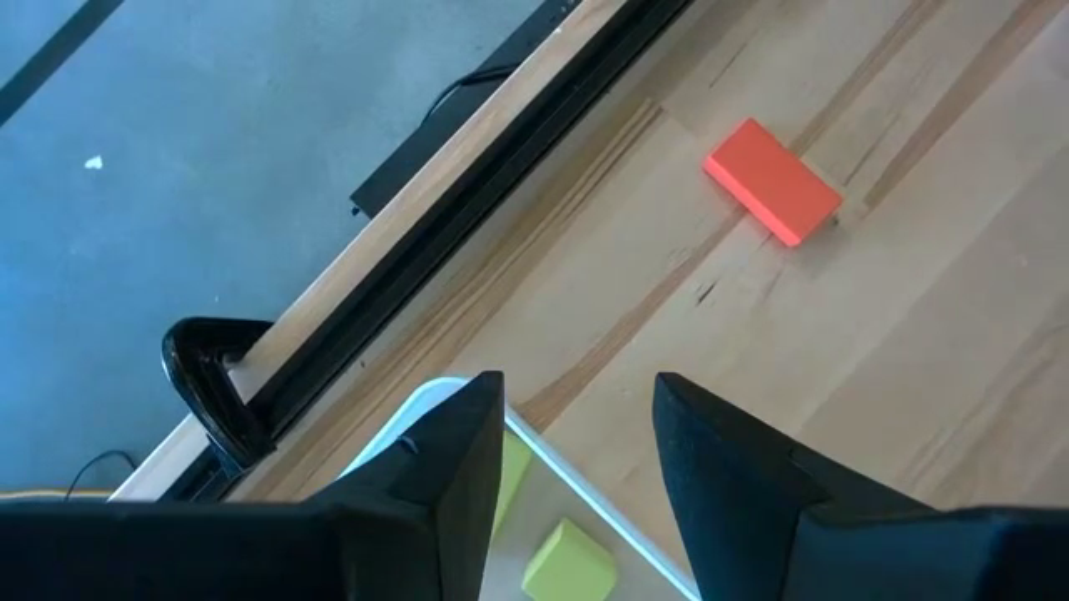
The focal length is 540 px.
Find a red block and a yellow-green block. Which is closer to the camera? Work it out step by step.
Red block: pixel (755, 167), depth ≈ 26.0 cm
Yellow-green block: pixel (570, 575), depth ≈ 23.2 cm
Comparison: 23.2 < 26.0
Answer: yellow-green block
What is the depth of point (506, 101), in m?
0.279
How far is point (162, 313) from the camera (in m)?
1.210
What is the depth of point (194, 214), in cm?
122.7
